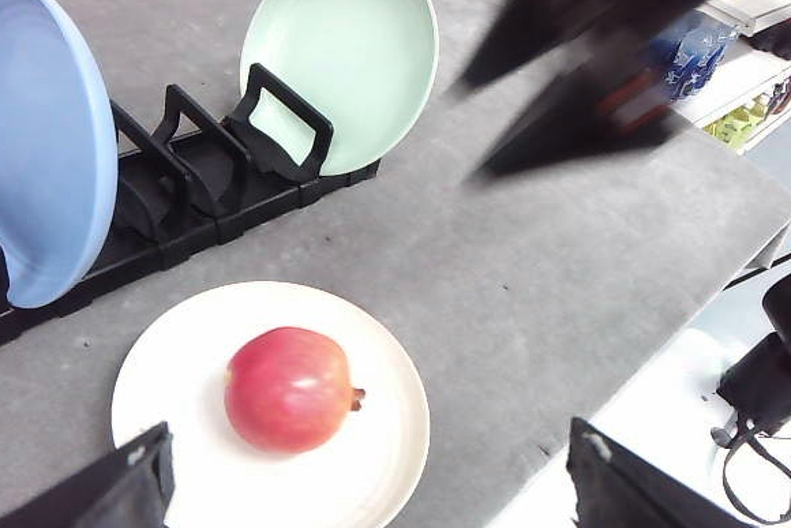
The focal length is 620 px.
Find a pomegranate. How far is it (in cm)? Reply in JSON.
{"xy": [289, 393], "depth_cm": 36.2}
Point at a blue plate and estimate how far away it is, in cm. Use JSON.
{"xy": [17, 123], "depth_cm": 41.3}
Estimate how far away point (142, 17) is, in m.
0.707
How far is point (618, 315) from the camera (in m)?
0.581
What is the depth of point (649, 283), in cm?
62.5
